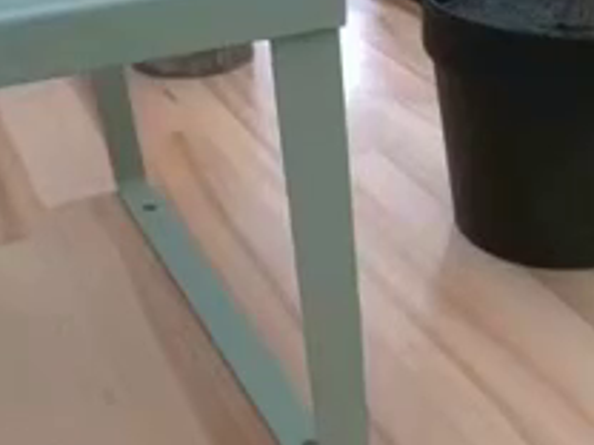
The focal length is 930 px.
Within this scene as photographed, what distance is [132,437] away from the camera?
0.943 feet

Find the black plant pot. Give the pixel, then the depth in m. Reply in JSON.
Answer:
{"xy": [584, 84], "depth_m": 0.309}

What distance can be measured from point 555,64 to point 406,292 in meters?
0.10

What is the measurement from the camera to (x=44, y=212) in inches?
16.62

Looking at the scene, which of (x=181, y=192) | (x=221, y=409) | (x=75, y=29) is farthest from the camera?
(x=181, y=192)

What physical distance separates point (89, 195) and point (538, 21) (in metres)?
0.21

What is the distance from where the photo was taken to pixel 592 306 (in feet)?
1.11

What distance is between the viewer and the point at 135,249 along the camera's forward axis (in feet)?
1.28

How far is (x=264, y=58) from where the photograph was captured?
0.58m

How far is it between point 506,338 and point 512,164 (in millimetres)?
64

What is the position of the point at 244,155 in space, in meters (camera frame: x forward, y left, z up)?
(0.464, 0.026, 0.032)

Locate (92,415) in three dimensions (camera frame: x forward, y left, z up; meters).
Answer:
(0.298, 0.067, -0.063)

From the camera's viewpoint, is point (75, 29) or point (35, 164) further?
point (35, 164)

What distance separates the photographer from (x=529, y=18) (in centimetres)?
36.1

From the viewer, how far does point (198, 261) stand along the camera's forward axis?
375mm

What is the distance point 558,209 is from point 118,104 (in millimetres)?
205

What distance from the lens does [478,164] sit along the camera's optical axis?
35.3 cm
